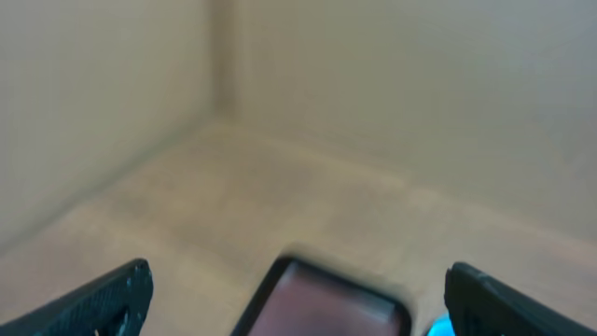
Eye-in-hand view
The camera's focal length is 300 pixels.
[INFO] camera depth of the small black-rimmed dark red tray at column 270, row 289: 16.3 inches
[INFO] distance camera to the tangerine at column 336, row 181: no tangerine in this image
